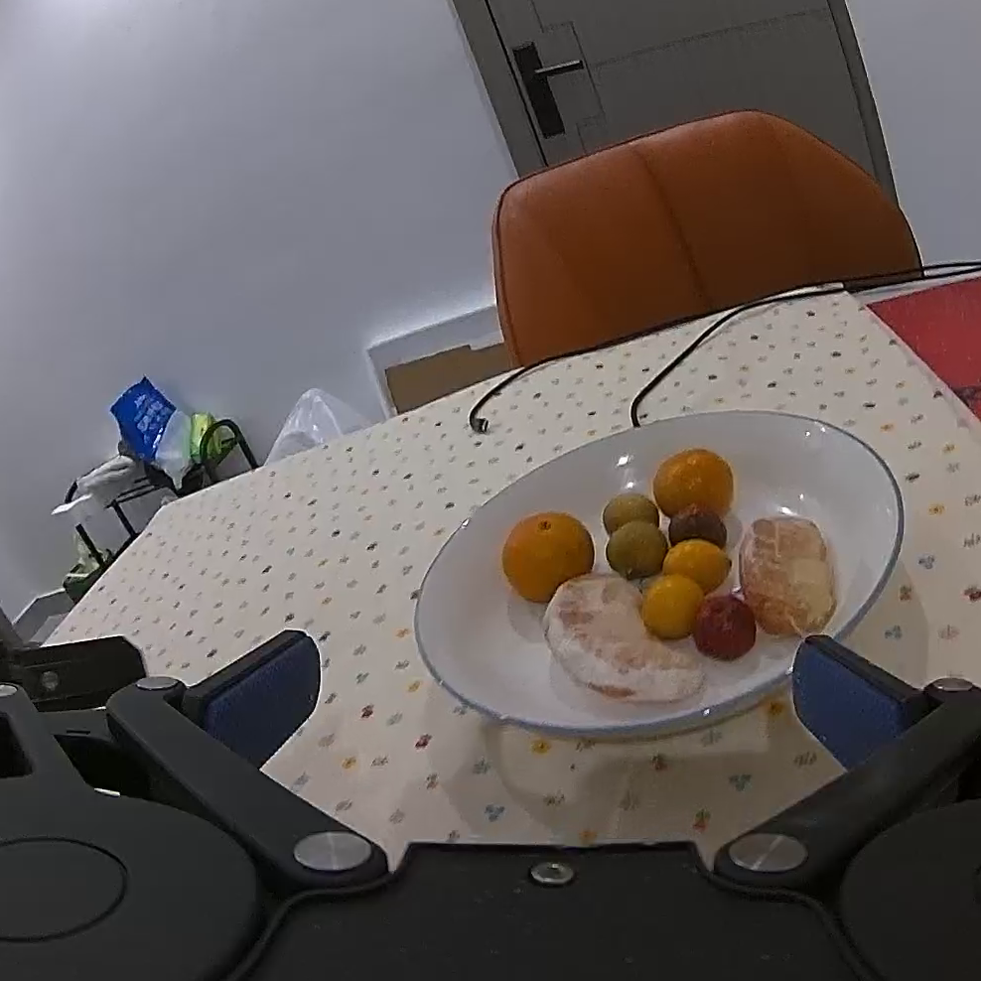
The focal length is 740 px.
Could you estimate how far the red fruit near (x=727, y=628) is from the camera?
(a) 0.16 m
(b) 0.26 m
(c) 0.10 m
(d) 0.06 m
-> (b)
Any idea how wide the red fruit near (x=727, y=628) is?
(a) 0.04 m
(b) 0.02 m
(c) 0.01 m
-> (b)
